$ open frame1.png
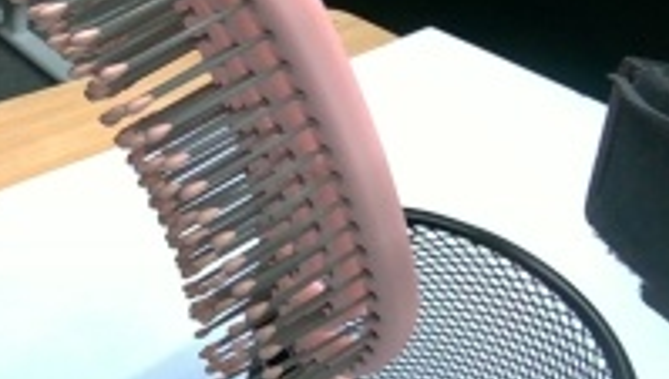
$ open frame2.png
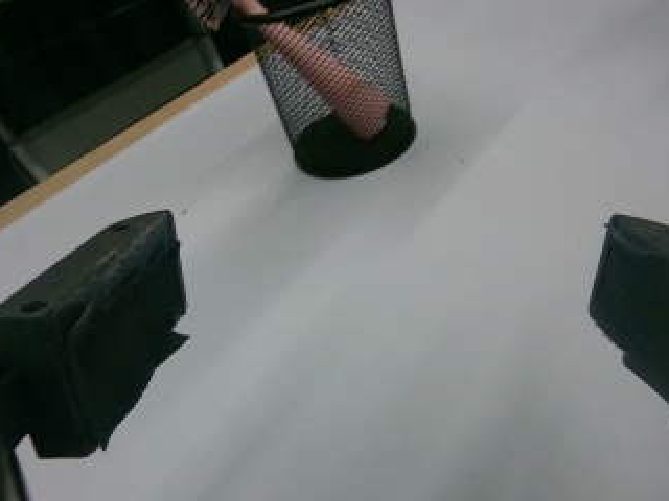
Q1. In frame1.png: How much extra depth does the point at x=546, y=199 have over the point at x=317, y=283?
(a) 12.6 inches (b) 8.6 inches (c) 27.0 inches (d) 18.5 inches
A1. (a)

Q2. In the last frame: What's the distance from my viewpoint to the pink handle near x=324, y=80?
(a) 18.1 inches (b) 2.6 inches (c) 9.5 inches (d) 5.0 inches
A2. (c)

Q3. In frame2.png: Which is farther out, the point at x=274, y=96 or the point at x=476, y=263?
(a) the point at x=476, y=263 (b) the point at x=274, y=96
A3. (b)

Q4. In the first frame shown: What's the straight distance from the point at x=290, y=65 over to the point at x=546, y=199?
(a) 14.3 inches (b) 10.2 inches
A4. (a)

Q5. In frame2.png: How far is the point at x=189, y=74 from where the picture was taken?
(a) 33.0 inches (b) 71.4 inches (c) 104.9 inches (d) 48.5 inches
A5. (b)

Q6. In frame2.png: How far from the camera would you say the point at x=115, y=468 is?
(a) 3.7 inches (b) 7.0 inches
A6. (b)

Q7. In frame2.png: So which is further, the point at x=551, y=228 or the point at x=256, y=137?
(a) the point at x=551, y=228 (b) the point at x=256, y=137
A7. (b)

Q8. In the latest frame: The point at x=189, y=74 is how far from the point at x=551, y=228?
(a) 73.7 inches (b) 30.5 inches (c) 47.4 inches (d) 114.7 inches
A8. (a)

